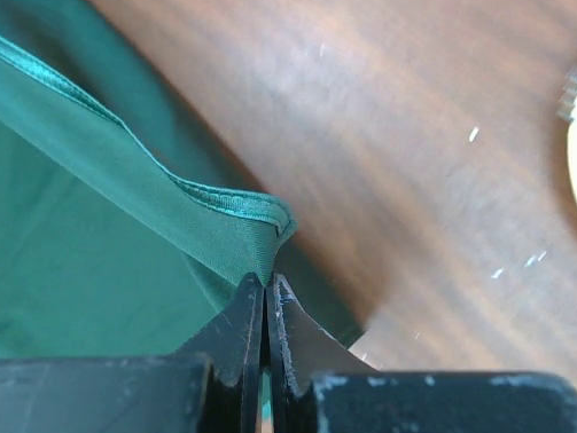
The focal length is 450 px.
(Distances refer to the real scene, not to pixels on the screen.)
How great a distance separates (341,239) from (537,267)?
118mm

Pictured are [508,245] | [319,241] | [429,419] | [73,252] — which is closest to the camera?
[429,419]

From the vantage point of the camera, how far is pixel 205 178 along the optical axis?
0.298 metres

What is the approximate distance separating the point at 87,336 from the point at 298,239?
0.193 meters

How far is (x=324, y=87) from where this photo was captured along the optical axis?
30.3cm

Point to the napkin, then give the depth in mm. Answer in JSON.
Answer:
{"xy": [68, 210], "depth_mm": 360}

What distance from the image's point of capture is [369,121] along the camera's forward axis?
11.63 inches

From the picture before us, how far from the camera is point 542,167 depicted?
10.61 inches

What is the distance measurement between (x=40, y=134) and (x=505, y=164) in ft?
0.989

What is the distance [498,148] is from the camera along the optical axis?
0.276 meters

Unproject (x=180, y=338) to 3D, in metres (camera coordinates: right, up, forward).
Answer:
(-0.082, -0.092, 0.335)

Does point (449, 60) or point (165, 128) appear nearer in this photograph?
point (449, 60)

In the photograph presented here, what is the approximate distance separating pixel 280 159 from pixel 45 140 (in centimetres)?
16.2

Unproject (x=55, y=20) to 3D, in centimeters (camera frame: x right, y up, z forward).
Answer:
(-17.8, 15.1, 33.9)

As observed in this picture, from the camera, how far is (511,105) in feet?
0.898

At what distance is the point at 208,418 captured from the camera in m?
0.039

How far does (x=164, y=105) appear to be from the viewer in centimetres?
32.2

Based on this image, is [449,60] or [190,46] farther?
[190,46]
